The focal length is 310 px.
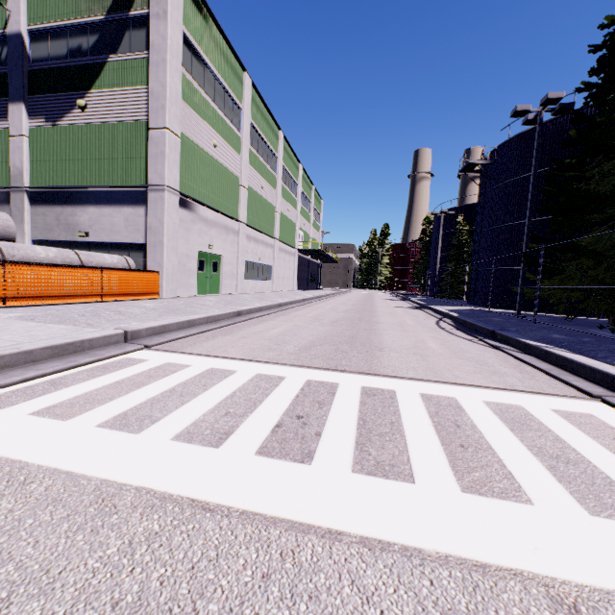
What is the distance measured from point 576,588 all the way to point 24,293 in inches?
464

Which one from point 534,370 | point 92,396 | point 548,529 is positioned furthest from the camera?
point 534,370

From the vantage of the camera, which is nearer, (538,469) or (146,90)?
(538,469)

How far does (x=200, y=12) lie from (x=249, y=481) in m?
21.8

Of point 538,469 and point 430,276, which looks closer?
point 538,469

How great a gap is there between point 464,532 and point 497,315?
1694 centimetres

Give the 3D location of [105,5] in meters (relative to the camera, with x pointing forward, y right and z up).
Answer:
(14.06, -9.25, 13.82)

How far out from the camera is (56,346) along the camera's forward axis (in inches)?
162

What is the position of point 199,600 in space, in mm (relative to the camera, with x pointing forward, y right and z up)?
(1223, -430, -1163)

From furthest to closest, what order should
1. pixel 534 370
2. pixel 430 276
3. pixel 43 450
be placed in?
pixel 430 276, pixel 534 370, pixel 43 450

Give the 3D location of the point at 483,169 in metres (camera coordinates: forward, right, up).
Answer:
(24.70, 14.17, 11.08)

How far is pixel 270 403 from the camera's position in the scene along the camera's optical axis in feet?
10.5

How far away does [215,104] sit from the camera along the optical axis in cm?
1770

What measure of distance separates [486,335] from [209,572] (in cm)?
901

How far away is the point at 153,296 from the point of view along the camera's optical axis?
44.8 feet

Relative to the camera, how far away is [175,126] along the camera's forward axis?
46.3 feet

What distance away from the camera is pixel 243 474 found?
2.02 meters

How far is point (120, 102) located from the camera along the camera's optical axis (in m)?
14.2

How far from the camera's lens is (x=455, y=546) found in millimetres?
1548

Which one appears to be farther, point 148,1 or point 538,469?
point 148,1

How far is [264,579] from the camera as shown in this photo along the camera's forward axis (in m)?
1.32

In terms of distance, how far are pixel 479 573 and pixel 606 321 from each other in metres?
20.6

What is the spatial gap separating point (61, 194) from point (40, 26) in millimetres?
8010
